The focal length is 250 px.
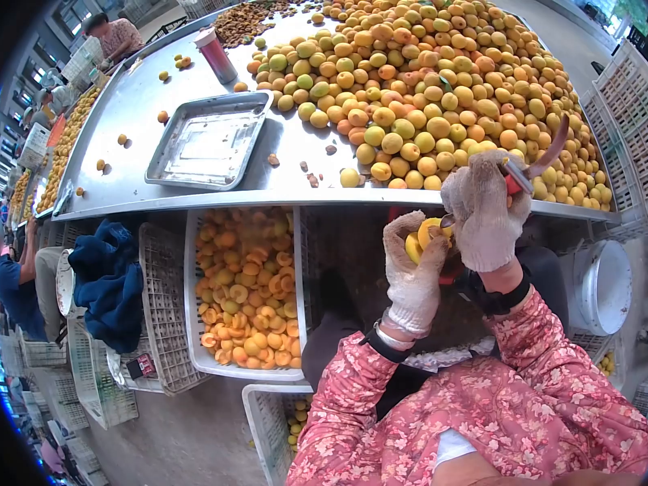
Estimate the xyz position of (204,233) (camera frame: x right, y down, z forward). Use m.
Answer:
(-0.357, -0.027, 0.679)

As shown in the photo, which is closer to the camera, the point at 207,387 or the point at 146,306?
the point at 146,306

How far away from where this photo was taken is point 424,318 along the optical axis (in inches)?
10.51

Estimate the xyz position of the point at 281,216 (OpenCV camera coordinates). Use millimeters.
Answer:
(-116, -70, 659)

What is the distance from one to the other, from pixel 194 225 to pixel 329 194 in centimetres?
46.0

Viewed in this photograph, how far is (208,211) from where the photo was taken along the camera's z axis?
681 millimetres

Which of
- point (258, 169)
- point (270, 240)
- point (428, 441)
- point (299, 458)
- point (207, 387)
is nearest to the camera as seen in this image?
point (428, 441)

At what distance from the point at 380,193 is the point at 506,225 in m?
0.270

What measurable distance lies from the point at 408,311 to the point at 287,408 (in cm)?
75.8

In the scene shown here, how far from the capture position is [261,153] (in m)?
0.530

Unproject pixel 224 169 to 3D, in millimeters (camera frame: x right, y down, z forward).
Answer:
(-228, -165, 517)

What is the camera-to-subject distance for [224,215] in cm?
71.8

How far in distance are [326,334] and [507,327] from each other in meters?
0.314

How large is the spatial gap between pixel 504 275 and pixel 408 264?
114 millimetres

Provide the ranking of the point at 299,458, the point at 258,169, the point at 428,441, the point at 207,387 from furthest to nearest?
the point at 207,387
the point at 258,169
the point at 299,458
the point at 428,441

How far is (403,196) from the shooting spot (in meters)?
0.408

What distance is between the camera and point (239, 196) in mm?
449

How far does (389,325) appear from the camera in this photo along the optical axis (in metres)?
0.288

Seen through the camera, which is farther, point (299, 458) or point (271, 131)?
point (271, 131)

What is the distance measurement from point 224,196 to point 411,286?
0.372 metres

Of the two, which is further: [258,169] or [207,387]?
[207,387]

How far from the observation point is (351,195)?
43.0 centimetres

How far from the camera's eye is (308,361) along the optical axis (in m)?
0.402
